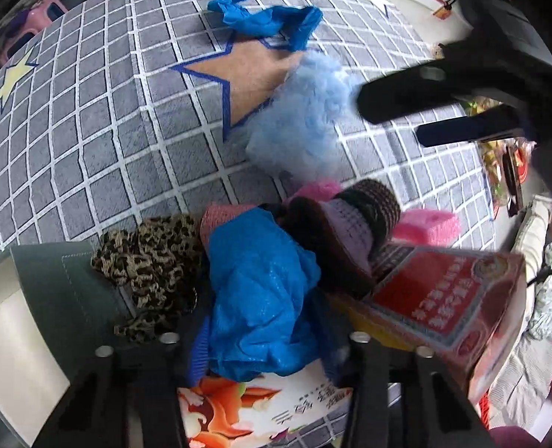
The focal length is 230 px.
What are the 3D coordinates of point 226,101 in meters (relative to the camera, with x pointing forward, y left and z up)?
(0.174, 0.041, 0.107)

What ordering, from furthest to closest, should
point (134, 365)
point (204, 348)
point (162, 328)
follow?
point (162, 328), point (204, 348), point (134, 365)

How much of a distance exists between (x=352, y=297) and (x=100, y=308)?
18.0 cm

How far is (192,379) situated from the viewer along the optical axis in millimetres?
62

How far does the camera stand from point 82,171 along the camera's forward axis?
0.141m

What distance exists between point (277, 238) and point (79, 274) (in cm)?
13.8

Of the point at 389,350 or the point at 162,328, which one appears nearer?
the point at 389,350

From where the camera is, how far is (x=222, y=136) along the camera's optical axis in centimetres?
17.3

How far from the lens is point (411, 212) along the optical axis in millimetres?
192

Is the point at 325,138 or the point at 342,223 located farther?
the point at 325,138

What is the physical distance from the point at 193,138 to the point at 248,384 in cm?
18.2

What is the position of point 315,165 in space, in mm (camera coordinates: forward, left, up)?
(159, -28, 42)

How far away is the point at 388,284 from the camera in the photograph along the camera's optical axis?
0.433 feet

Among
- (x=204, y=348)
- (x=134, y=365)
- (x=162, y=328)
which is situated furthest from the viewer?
(x=162, y=328)

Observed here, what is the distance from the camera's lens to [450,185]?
0.243 m

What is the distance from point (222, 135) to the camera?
173 mm

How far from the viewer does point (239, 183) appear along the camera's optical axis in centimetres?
17.6

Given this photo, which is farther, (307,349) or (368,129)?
(368,129)

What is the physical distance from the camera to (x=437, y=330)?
0.252ft

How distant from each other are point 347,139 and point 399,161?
0.070 metres

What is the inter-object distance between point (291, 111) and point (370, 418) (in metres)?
0.175

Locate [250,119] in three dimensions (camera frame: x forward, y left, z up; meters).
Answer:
(0.179, 0.020, 0.089)

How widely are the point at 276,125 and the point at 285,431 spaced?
0.725ft
